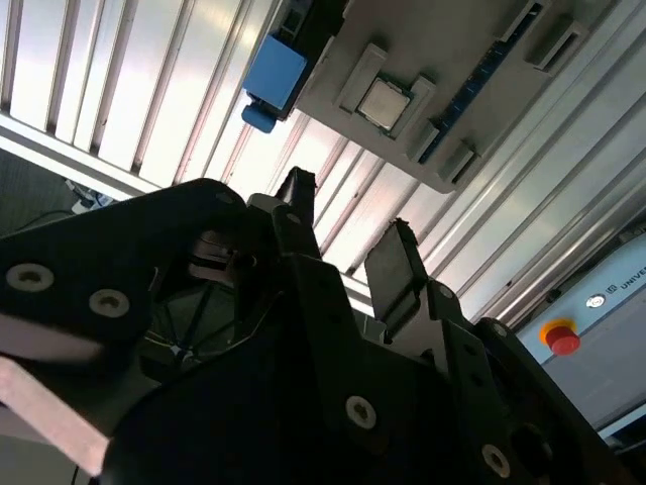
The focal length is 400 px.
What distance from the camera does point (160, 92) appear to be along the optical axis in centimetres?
34.5

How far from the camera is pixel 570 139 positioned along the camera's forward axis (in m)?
0.351

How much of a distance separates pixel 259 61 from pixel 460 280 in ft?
1.107

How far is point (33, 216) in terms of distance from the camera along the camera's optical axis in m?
1.394

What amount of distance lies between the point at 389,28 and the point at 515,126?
0.461 feet

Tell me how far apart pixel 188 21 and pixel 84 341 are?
1.063ft

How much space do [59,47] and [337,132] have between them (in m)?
0.242

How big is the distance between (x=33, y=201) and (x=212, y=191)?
158.5 centimetres

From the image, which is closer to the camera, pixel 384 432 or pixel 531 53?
pixel 384 432

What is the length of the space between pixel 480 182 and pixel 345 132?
0.453 ft

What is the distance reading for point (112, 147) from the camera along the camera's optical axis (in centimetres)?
37.2

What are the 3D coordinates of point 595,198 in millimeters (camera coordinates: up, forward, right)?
(40, 379, 262)

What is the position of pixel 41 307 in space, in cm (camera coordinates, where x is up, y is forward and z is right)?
(-1.0, 6.2, -4.3)

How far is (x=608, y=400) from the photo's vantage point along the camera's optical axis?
0.482 metres

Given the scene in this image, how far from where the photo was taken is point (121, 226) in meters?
0.084

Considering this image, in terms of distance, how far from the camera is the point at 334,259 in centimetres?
42.9

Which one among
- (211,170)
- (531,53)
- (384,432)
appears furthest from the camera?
(211,170)

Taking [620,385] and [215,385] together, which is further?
[620,385]

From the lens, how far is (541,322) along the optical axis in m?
0.415

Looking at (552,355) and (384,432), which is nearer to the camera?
(384,432)

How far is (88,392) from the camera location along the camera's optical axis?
0.062m

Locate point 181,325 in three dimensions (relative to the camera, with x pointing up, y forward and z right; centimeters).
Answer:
(-30.8, 144.5, -50.6)

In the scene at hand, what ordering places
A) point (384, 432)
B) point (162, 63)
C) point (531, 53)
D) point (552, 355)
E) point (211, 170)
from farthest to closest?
1. point (552, 355)
2. point (211, 170)
3. point (162, 63)
4. point (531, 53)
5. point (384, 432)
